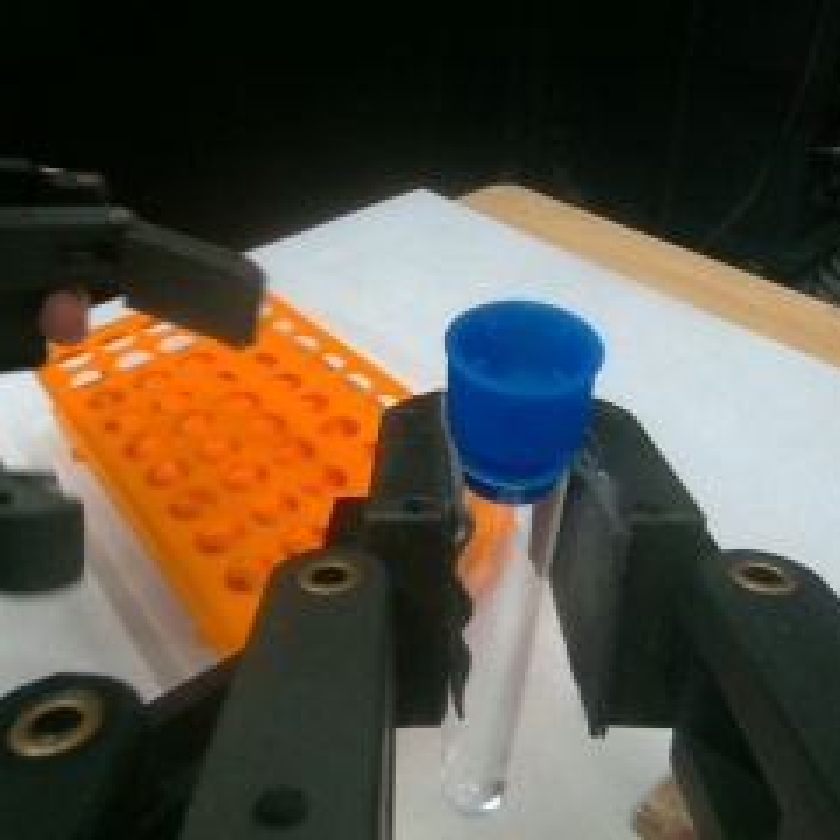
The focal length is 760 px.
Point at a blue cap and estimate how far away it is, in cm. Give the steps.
Location: (523, 344)
Endpoints: (525, 302), (525, 502)
Apparent size = 502 − 302 = 200 px
Real size ≈ 2.0 cm
Depth = focal length × real size / apparent size = 760 × 2.0 / 200 = 7.6 cm
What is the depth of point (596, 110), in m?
1.483
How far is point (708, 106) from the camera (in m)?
1.380
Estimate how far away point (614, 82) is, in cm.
143.8
